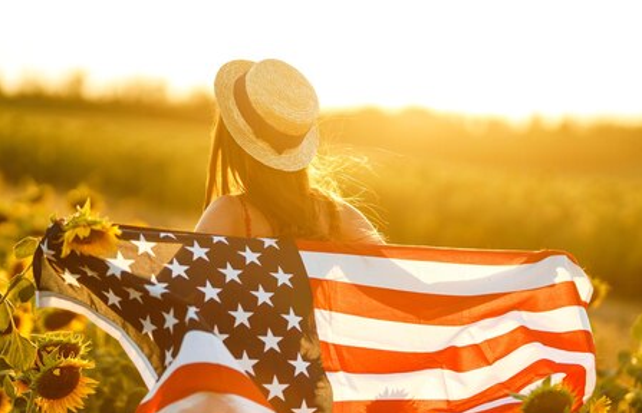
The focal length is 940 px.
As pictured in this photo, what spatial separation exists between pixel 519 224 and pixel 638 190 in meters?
7.19

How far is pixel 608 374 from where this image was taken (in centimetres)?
428

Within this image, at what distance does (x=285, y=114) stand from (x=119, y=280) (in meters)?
0.92

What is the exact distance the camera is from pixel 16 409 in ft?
10.8

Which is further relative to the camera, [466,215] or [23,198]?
[466,215]

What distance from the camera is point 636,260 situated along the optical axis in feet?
39.3

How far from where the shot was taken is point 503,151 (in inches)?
1548

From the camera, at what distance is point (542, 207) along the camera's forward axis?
14.0 meters

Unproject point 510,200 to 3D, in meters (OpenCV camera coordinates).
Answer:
(2.92, -0.10, 14.49)

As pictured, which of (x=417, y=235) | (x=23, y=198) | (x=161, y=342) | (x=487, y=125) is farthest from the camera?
(x=487, y=125)

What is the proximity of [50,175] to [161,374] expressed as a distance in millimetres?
18437

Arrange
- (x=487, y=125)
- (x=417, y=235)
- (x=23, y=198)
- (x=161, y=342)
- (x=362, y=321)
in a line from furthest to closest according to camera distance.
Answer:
(x=487, y=125), (x=417, y=235), (x=23, y=198), (x=362, y=321), (x=161, y=342)

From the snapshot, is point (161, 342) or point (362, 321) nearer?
point (161, 342)

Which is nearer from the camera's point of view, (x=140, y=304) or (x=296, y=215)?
(x=140, y=304)

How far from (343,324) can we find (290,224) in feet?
1.51

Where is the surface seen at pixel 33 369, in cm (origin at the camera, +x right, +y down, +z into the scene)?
(-95, 54, 314)

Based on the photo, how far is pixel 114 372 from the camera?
155 inches

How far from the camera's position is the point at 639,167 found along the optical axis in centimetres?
3885

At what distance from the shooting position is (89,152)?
20295 millimetres

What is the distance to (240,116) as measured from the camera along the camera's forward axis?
3634 millimetres

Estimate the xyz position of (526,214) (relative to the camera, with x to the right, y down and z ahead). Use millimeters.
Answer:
(3012, 116, 13798)

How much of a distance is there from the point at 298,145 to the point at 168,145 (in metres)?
18.1

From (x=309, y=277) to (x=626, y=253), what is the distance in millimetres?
9641
